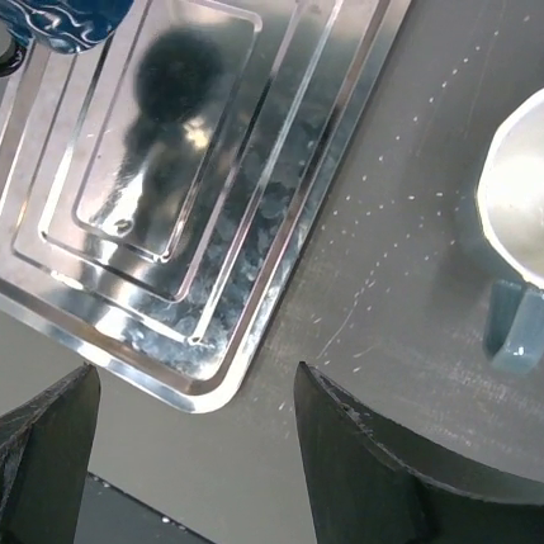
Tell me: does a rightward step of the gripper take it away from the grey-blue mug at (537, 225)? Answer in JSON. Answer: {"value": false}
So in this frame, is the gripper off to the right or the left of the dark blue mug at (70, 25)? Answer in JSON. Answer: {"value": "right"}
Within the camera frame, is the dark blue mug at (70, 25) situated up or down from the grey-blue mug at (537, 225)? Answer in JSON. Answer: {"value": "up"}
